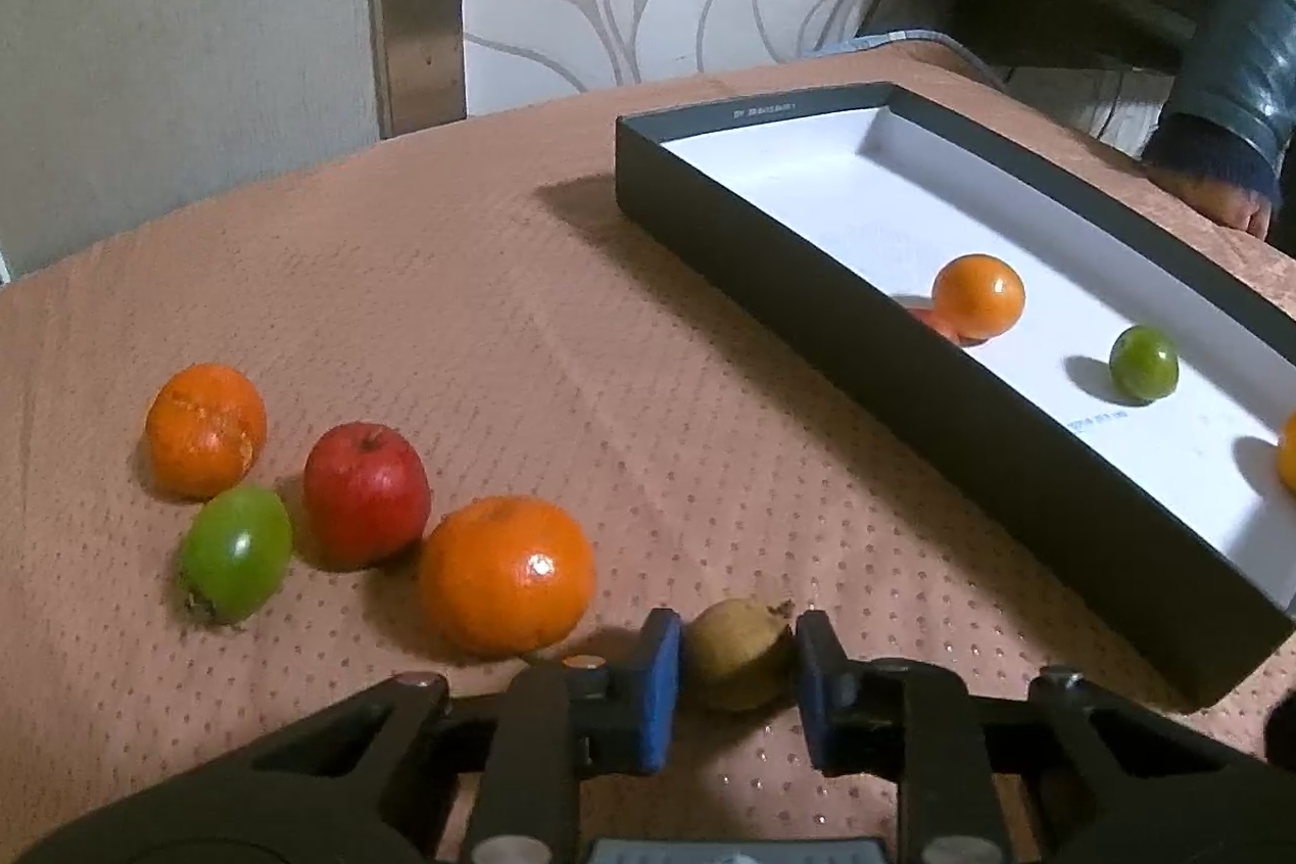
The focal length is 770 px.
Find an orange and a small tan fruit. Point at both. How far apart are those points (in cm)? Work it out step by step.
Orange: pixel (505, 577), depth ≈ 14.8 cm
Small tan fruit: pixel (737, 646), depth ≈ 14.7 cm
Difference across the image ≈ 4.9 cm
Depth difference = 14.8 − 14.7 = 0.1 cm
Straight-line distance = √(difference across the image² + depth difference²) = √(4.9² + 0.1²) = 4.9 cm
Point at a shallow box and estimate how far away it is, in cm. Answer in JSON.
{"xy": [822, 203], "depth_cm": 34.4}
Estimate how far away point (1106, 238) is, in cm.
31.6
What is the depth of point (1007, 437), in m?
0.196
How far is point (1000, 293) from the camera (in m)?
0.255
